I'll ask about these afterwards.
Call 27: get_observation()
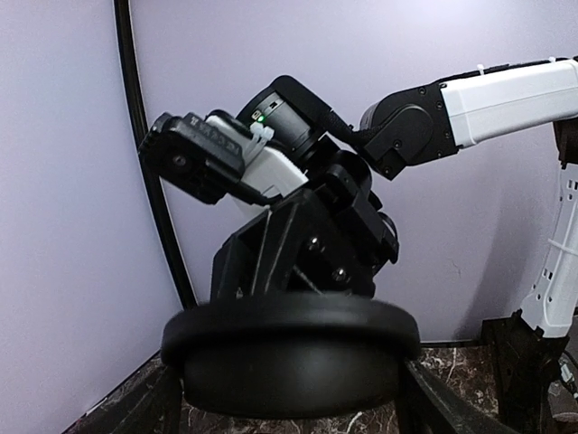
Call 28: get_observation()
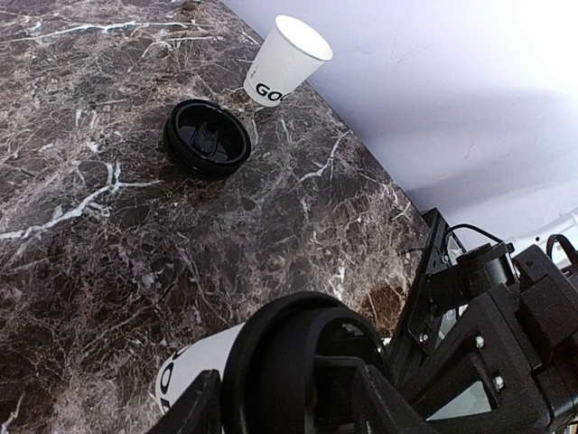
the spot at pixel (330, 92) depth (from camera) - 574mm.
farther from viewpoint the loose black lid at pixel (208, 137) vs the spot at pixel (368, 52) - The spot at pixel (368, 52).
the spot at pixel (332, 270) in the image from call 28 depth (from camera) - 350mm.
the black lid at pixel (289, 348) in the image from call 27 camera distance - 74mm.
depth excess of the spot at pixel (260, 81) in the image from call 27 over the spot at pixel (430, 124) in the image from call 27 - 377mm.
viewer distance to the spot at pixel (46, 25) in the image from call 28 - 264mm.
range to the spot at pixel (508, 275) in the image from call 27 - 474mm.
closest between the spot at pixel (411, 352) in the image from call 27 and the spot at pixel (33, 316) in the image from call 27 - The spot at pixel (411, 352) in the image from call 27.
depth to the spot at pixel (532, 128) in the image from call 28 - 405mm.
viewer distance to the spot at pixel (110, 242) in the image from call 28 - 228mm.
